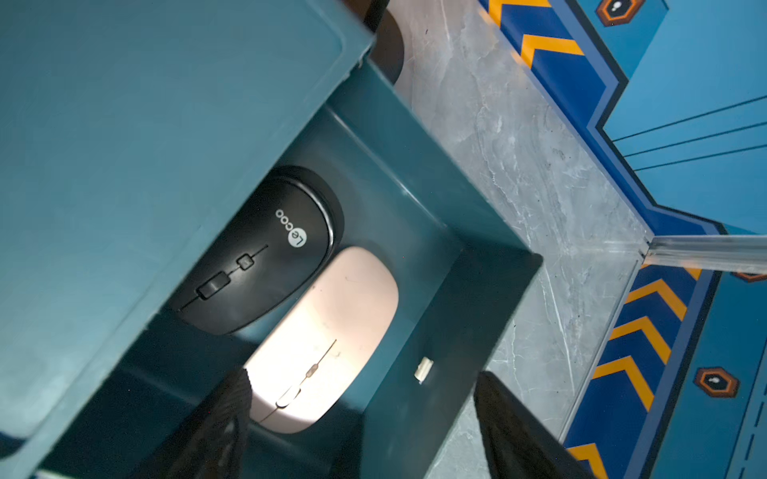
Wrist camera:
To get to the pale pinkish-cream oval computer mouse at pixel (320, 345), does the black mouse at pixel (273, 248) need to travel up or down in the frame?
down
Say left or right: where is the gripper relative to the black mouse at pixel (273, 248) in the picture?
right
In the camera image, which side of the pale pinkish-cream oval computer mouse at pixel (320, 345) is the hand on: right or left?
right
